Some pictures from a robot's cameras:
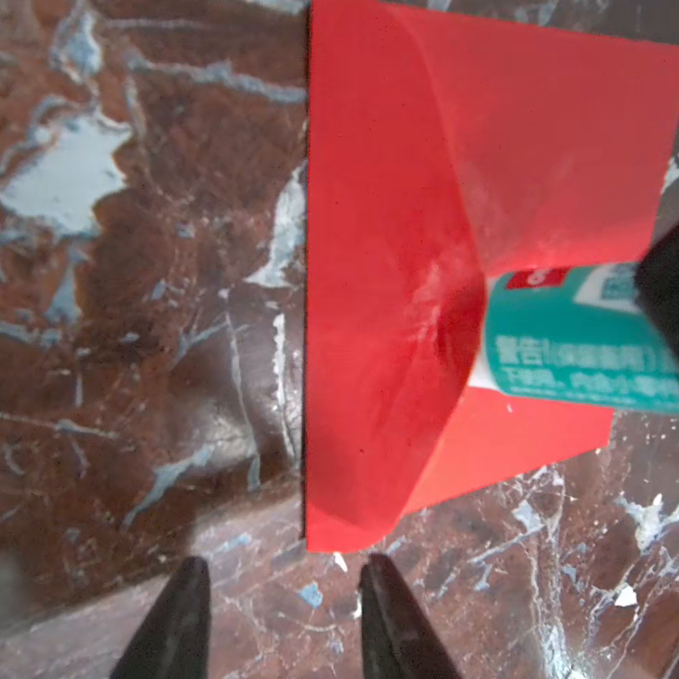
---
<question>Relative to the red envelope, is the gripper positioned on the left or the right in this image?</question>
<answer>left</answer>
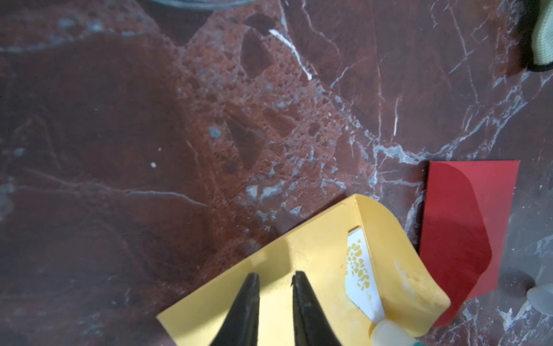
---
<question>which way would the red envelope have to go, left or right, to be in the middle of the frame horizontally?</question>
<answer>left</answer>
